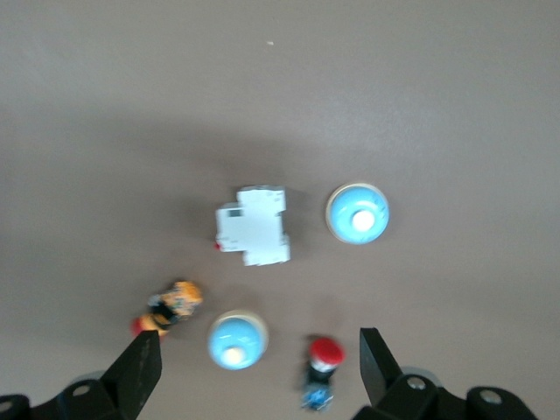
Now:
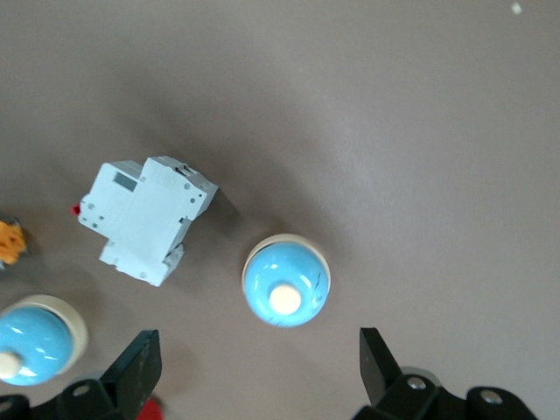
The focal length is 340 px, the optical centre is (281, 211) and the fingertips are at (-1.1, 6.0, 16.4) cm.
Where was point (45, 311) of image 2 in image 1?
[233, 318]
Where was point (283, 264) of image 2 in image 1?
[349, 203]
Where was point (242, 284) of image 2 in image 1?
[333, 232]
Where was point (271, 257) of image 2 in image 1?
[340, 204]
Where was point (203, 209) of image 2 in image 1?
[284, 201]
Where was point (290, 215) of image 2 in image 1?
[334, 175]
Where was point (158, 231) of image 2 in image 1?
[269, 228]
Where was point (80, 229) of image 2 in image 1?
[225, 257]
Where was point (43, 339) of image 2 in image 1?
[244, 334]
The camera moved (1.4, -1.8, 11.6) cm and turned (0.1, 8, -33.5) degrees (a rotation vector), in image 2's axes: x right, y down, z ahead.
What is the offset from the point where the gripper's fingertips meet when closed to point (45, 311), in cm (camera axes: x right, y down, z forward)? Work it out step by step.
Same point in image 1: (233, 318)
Lens distortion: small
Corrected for the turn = (233, 318) rotated by (-0.1, -8, 33.5) degrees = (132, 263)
Shift in x = 132 - 45 = 87 px
Pixels from centre = 132 - 281 = -149 px
Depth = (focal length * move right - pixels from centre * move ahead) / shift = (340 * 1.4 - (-149) * 11.6) / 87 = (476 - (-1728.4)) / 87 = 2204.4 / 87 = 25.3 cm
Right of the camera ~ -17.9 cm
Down from the camera ~ 7.6 cm
Offset = (right, down, depth) - fingertips = (-17.9, 7.6, 25.3) - (-1.1, 6.0, 16.4) = (-16.8, 1.6, 8.9) cm
Between the fingers? no
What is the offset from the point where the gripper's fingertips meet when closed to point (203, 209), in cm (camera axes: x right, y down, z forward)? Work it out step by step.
Same point in image 1: (284, 201)
Lens distortion: small
Corrected for the turn = (284, 201) rotated by (-0.1, -8, 33.5) degrees = (244, 191)
Shift in x = 244 - 203 = 41 px
Pixels from centre = 244 - 281 = -37 px
Depth = (focal length * move right - pixels from centre * move ahead) / shift = (340 * 1.4 - (-37) * 11.6) / 41 = (476 - (-429.2)) / 41 = 905.2 / 41 = 22.1 cm
Right of the camera = (x - centre x) * depth / focal length = (203 - 281) * 22.1 / 340 = -5.1 cm
Down from the camera = (y - centre y) * depth / focal length = (209 - 211) * 22.1 / 340 = -0.1 cm
Offset = (right, down, depth) - fingertips = (-5.1, -0.1, 22.1) - (-1.1, 6.0, 16.4) = (-4.0, -6.1, 5.7) cm
Between the fingers? no
